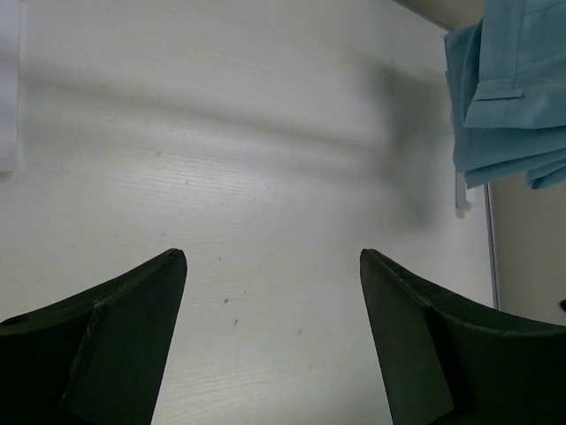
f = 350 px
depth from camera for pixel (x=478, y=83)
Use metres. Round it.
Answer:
0.44
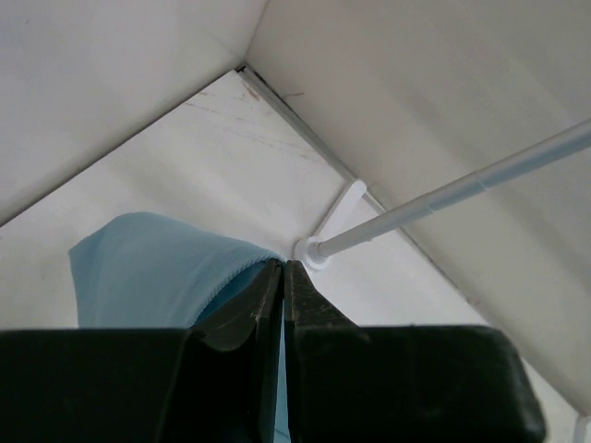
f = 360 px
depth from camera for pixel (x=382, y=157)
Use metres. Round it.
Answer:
0.66
